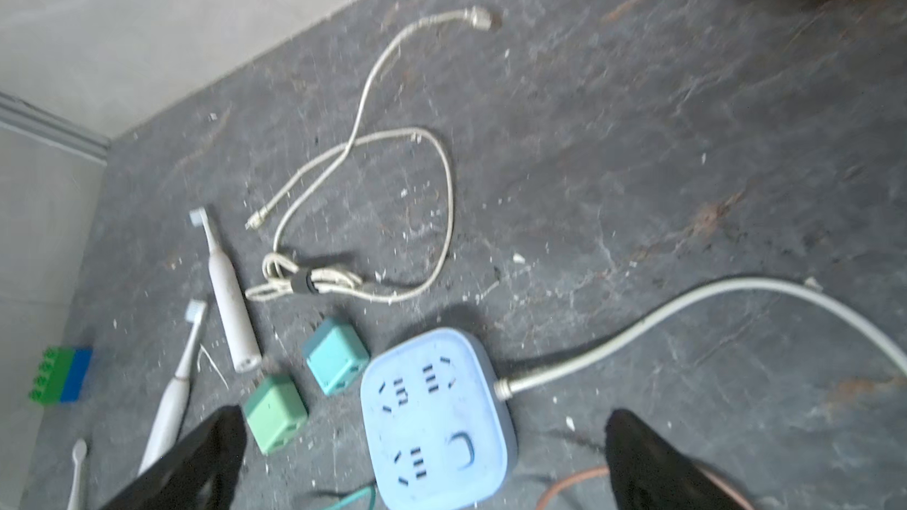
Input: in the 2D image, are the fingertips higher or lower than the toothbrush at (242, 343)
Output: The fingertips are lower in the 2D image.
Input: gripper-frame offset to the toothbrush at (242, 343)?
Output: The fingertips will meet the toothbrush at (242, 343) after a gripper-frame move of 18.5 cm left, 17.8 cm down and 20.7 cm forward.
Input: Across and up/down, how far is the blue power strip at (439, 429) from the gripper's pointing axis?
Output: The gripper should go 0.5 cm right and 13.6 cm down.
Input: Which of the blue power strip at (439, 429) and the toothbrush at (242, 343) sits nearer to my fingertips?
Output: My pick is the blue power strip.
